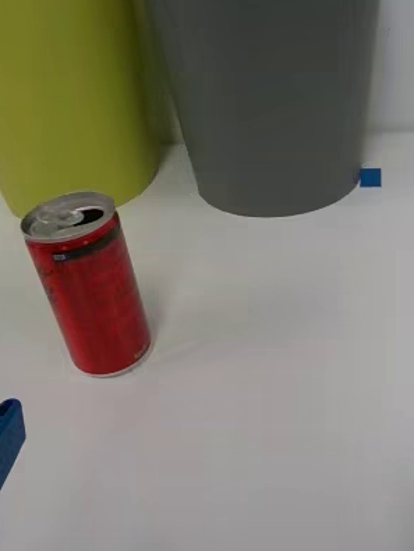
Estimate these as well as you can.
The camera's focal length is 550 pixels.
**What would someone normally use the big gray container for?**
Probably holding trash or other items

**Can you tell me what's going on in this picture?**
An opened red drink can stands on a white surface in front of a yellow-green container and a gray one, with a bit of blue at the left edge and a small blue square at the right.

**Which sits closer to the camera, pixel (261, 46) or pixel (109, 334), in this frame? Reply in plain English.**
Going with pixel (109, 334).

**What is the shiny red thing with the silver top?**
It's a drink can that has been opened.

